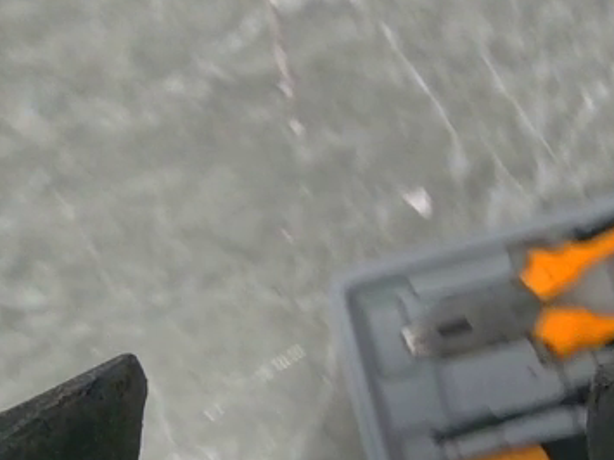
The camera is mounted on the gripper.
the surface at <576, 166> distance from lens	34.4cm.
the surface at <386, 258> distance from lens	33.0cm.
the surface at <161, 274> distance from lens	34.9cm.
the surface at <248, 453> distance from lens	32.7cm.
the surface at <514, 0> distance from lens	36.7cm.
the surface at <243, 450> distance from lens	32.7cm.
